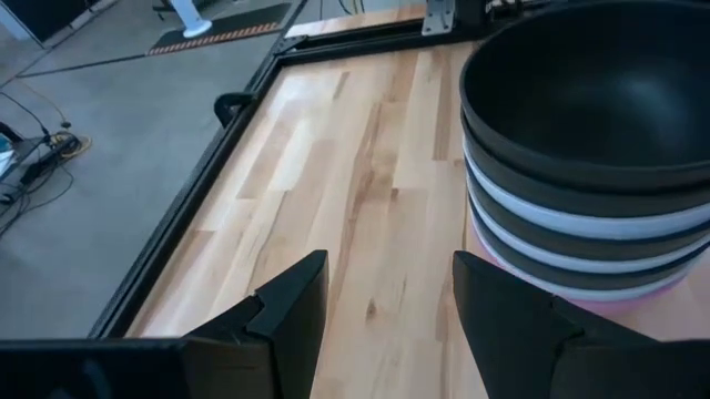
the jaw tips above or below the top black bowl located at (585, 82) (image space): Below.
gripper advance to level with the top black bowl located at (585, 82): 162 mm.
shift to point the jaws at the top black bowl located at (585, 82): Right: 145 mm, up: 50 mm.
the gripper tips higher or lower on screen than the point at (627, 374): Higher.
